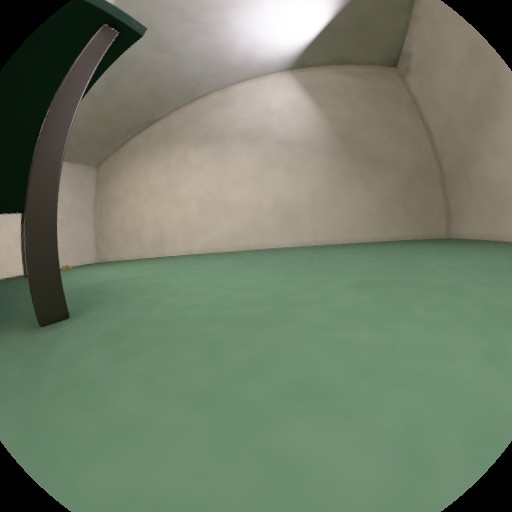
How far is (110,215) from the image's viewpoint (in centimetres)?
285.2

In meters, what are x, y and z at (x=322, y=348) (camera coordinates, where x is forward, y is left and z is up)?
(0.130, -0.052, -0.072)

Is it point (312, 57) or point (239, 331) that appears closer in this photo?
point (239, 331)

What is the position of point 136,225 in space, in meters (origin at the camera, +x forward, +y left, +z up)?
(2.565, 1.881, 0.480)

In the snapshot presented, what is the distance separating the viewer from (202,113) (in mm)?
2001

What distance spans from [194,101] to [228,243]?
2194 millimetres

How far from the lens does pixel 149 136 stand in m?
2.358

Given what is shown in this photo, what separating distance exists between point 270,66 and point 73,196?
169.50 inches

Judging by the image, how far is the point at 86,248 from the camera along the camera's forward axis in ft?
9.691

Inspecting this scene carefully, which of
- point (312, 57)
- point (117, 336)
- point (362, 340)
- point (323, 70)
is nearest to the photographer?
point (362, 340)

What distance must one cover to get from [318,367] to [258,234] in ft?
6.040

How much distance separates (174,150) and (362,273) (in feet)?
8.953

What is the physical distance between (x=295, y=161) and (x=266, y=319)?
73.34 inches

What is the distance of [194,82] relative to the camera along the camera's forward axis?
1.637 metres

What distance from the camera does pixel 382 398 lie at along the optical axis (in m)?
0.065

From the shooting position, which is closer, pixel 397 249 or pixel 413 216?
pixel 397 249

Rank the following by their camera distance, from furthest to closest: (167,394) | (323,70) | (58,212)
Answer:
(58,212) → (323,70) → (167,394)

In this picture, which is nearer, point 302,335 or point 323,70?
point 302,335

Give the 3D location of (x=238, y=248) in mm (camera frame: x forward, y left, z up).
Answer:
(2015, 186, 80)

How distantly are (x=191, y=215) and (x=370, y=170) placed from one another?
2039 mm

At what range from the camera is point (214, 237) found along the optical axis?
2099mm

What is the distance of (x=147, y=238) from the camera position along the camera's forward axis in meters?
2.492

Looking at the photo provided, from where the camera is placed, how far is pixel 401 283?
25.1 cm
